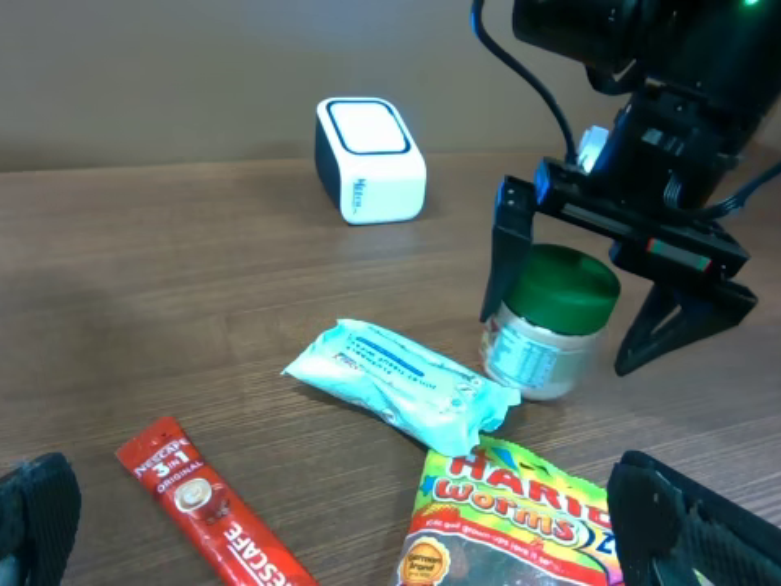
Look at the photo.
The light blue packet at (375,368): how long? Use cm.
close to 12.0 cm
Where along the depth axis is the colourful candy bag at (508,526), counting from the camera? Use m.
Estimated at 0.242 m.
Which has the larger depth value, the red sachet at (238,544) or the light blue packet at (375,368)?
The light blue packet is farther.
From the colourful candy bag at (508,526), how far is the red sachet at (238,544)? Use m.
0.124 m
